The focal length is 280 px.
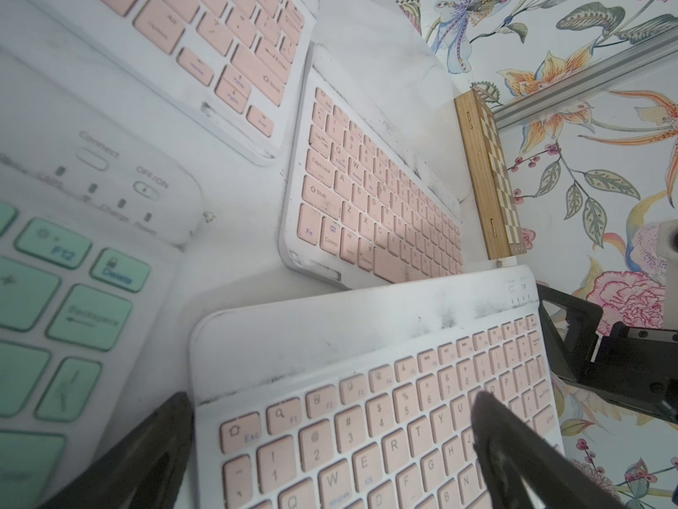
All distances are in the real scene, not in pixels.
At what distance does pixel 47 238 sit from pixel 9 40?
54 mm

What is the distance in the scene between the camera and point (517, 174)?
64.0 centimetres

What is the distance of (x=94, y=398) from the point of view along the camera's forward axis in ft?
0.257

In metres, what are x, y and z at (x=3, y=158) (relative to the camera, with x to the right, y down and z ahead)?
(-0.087, -0.023, 0.072)

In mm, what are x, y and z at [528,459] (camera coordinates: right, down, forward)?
(46, 46, 71)

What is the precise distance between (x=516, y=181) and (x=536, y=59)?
22.1 centimetres

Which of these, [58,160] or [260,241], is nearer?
[58,160]

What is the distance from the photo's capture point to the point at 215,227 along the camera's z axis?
0.376 ft

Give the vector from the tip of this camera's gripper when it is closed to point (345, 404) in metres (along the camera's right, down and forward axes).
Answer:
(0.004, 0.009, 0.022)

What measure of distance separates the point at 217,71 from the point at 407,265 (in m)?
0.162

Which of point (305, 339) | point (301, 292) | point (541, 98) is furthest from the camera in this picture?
point (541, 98)

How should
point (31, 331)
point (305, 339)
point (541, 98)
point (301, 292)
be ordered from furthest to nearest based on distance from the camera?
point (541, 98), point (301, 292), point (305, 339), point (31, 331)

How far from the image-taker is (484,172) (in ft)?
1.374

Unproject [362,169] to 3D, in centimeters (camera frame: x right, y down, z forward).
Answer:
(1.5, -5.4, 19.1)

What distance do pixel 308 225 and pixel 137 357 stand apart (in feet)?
0.284

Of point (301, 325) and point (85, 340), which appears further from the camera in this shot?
point (301, 325)

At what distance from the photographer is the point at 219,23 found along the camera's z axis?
128 millimetres

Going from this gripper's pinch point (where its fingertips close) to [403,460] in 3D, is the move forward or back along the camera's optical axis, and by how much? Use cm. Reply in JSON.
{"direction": "forward", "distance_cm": 3.2}

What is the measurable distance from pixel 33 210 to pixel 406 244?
0.643 ft

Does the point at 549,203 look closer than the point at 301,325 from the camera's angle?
No

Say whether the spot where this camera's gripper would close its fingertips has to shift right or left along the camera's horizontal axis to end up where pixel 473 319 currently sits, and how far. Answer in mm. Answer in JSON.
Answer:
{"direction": "right", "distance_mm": 81}

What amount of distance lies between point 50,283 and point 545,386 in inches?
10.72

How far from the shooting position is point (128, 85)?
0.098 m

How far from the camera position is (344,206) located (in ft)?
0.557

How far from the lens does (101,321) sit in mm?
81

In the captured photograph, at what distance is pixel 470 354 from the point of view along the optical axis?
16.5 centimetres

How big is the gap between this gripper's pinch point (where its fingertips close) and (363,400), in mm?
30
